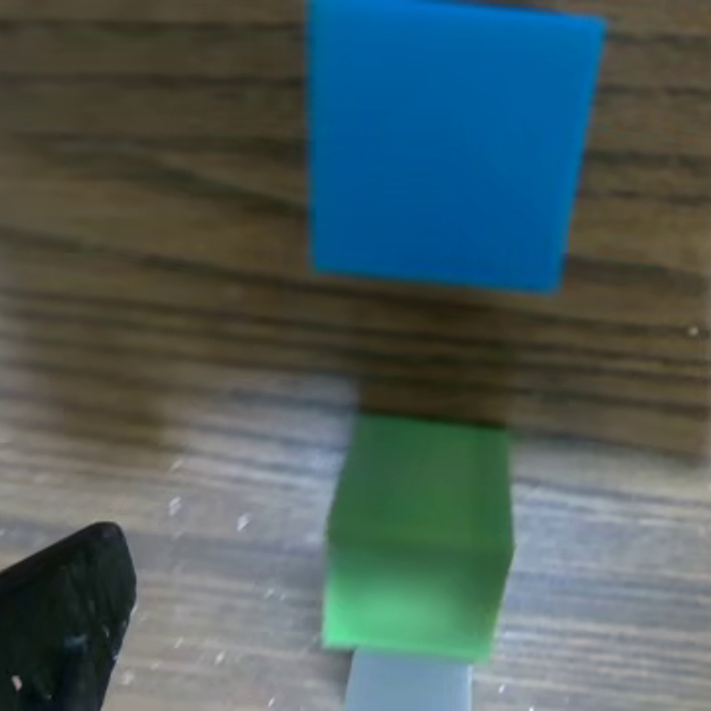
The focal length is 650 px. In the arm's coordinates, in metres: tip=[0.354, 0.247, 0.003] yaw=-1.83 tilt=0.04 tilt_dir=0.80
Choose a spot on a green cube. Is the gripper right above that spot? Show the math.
Green cube: at (417, 534)
Going straight down, the gripper lands at: (441, 561)
Error right in the picture: about -0.003 m
Error up in the picture: about 0.013 m
Picture right, in the arm's axes = (cos(yaw), sin(yaw)) = (cos(-1.83), sin(-1.83)) = (-0.256, -0.967)
Picture up, in the arm's axes = (-sin(yaw), cos(yaw)) = (0.967, -0.256)
Move = error right * picture right + error up * picture up = -0.003 * (-0.256, -0.967) + 0.013 * (0.967, -0.256) = (0.013, 0.000) m
New position = tip + move = (0.354, 0.247) + (0.013, 0.000) = (0.367, 0.247) m
Distance to move = sqrt(0.013^2 + 0.000^2) = 0.013 m
Lined up (within 0.02 m)? 0.013 < 0.02, so yes
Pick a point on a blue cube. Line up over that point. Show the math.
Blue cube: at (453, 137)
Going straight down, the gripper lands at: (441, 561)
Error right in the picture: about 0.001 m
Error up in the picture: about 0.064 m
Picture right, in the arm's axes = (cos(yaw), sin(yaw)) = (cos(-1.83), sin(-1.83)) = (-0.256, -0.967)
Picture up, in the arm's axes = (-sin(yaw), cos(yaw)) = (0.967, -0.256)
Move = error right * picture right + error up * picture up = 0.001 * (-0.256, -0.967) + 0.064 * (0.967, -0.256) = (0.062, -0.017) m
New position = tip + move = (0.354, 0.247) + (0.062, -0.017) = (0.416, 0.230) m
Distance to move = sqrt(0.062^2 + (-0.017)^2) = 0.064 m
Already lined up (within 0.02 m)? 0.064 >= 0.02, so no
